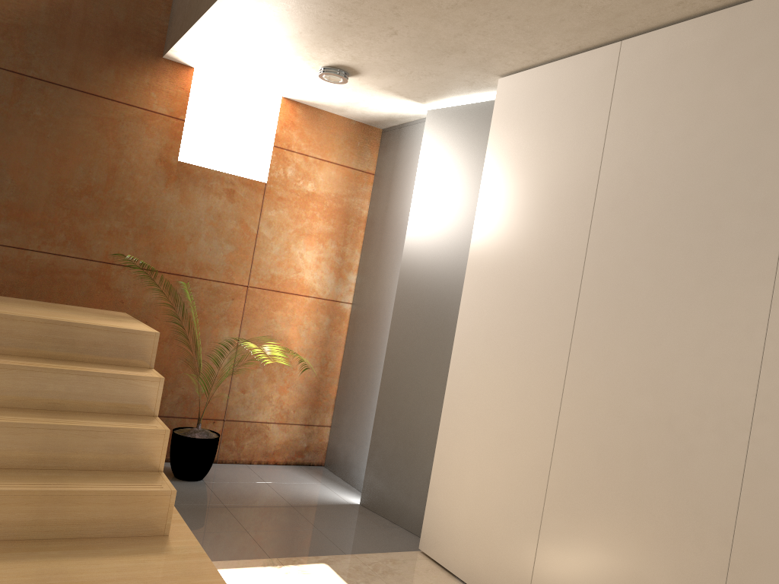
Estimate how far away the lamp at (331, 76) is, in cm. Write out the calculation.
Edges: (318, 72), (348, 78)
Real size ~ 17.5 cm
Size in the image = sqrt((348 - 318)**2 + (78 - 72)**2) = 31 px
Focal length ~ 670 px
Depth = focal length * real size / size in the image = 670 * 17.5 / 31 = 378.2 cm
